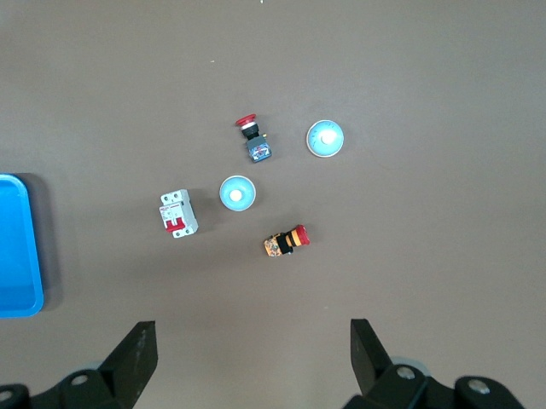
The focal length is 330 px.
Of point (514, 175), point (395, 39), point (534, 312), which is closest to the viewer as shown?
point (395, 39)

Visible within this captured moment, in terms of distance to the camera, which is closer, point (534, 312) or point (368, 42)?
point (368, 42)

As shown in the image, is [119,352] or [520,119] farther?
[520,119]

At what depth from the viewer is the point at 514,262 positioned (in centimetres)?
62.0

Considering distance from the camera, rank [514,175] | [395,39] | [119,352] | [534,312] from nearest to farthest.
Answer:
[119,352] < [395,39] < [514,175] < [534,312]

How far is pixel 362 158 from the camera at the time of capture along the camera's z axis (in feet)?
1.94

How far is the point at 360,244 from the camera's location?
61.4 cm

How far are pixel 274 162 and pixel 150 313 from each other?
1.231 ft

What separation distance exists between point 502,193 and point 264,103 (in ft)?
1.52

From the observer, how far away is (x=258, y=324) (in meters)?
0.64

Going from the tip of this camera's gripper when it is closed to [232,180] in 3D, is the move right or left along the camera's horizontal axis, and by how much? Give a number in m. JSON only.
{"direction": "left", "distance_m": 0.063}

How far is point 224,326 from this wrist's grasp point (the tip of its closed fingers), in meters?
0.51

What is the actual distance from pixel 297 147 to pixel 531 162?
42.4cm

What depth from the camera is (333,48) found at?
56.1 cm

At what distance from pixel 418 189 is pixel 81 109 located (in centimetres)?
61.7

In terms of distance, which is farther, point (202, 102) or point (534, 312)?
point (534, 312)

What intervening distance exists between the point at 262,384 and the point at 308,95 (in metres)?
0.57

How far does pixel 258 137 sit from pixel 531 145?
0.49 m

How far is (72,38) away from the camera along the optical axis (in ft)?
1.82

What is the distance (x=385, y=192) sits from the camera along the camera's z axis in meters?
0.60

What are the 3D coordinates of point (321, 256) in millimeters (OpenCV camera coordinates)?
(86, 94, 617)

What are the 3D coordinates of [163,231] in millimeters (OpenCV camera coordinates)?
(-206, 47, 608)

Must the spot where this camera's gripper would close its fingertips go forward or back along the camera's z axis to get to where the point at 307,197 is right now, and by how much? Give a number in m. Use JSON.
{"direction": "forward", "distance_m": 0.437}

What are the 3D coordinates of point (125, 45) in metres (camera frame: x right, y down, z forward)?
(-0.254, -0.274, 0.558)

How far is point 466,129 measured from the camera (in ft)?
1.91

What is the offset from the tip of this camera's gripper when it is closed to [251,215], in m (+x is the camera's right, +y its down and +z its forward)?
(-0.032, -0.043, 0.442)

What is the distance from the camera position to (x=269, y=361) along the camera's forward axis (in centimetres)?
65.1
